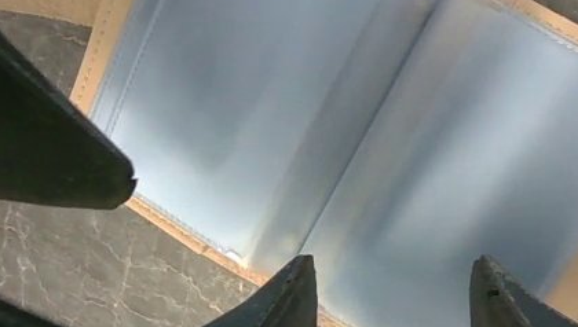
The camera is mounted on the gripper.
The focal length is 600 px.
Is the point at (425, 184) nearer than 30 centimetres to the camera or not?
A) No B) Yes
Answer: B)
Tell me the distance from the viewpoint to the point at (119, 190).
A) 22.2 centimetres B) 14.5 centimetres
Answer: B)
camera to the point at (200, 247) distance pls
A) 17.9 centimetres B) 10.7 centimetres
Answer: A)
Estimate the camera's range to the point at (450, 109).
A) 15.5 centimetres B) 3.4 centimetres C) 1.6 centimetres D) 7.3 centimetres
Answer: A)
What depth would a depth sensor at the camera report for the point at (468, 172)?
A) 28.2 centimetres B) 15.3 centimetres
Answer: B)
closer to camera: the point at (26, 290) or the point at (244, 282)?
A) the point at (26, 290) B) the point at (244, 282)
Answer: B)
